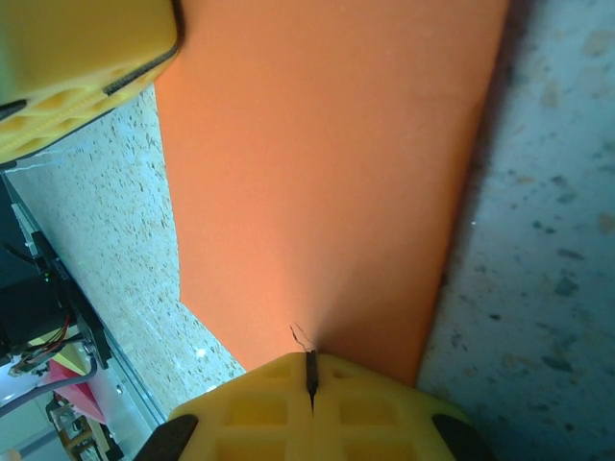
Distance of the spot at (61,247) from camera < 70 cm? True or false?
true
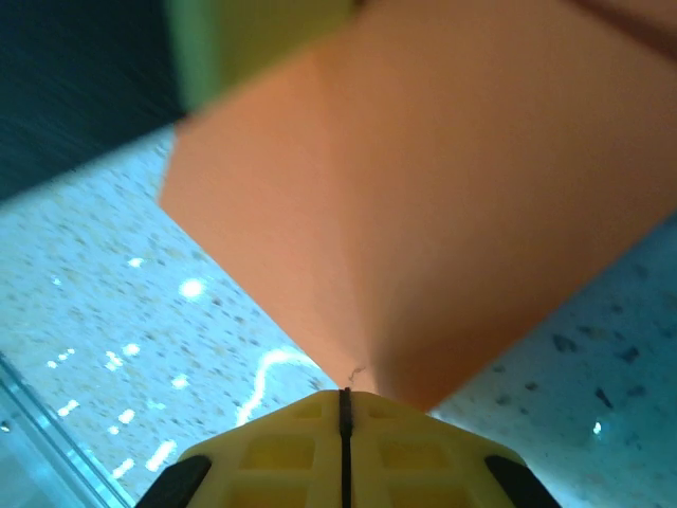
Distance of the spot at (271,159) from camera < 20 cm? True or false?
true
